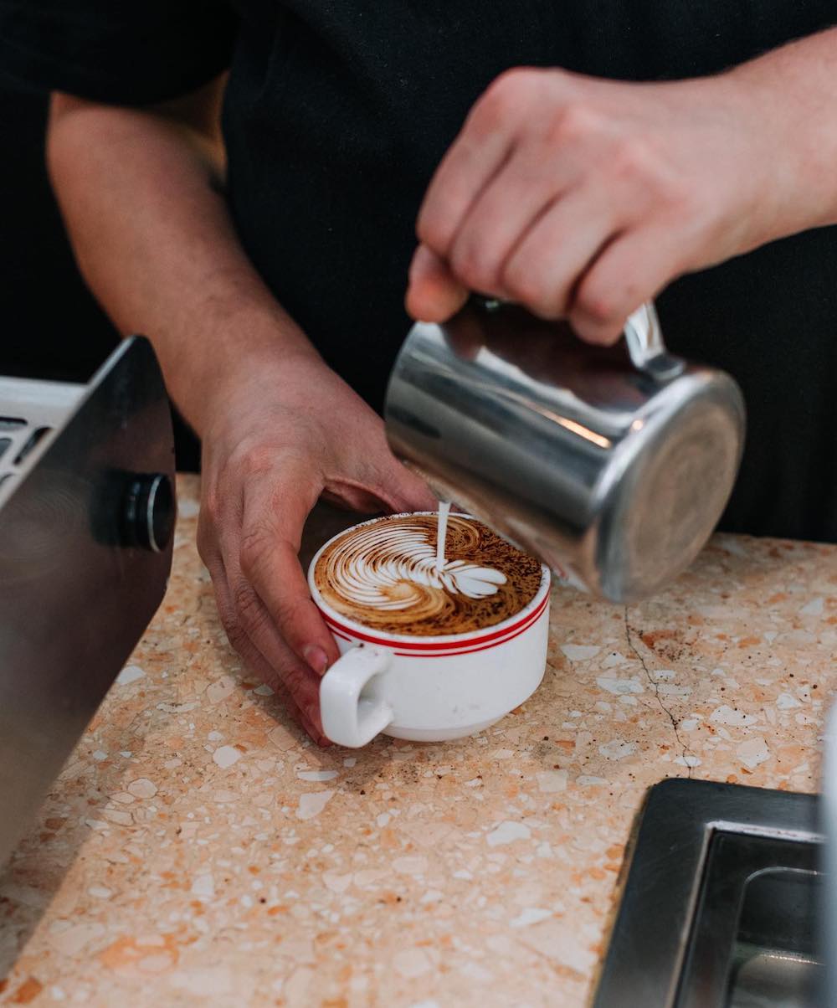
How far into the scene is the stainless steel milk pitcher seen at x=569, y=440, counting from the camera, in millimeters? 600 millimeters
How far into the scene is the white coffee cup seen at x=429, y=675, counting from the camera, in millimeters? 689 millimeters
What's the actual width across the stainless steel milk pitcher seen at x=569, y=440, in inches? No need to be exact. 4 inches
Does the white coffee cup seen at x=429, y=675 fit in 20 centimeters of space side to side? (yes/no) Yes
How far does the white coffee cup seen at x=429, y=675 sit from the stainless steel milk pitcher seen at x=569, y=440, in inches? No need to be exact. 5 inches
